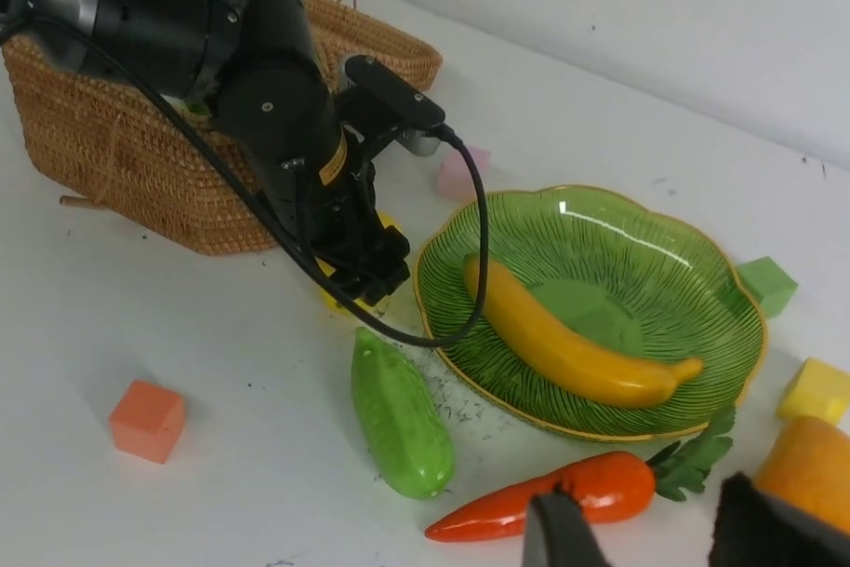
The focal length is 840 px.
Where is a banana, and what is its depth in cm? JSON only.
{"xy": [610, 378], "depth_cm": 56.2}
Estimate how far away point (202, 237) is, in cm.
66.2
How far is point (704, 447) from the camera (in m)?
0.522
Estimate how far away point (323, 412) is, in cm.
59.2
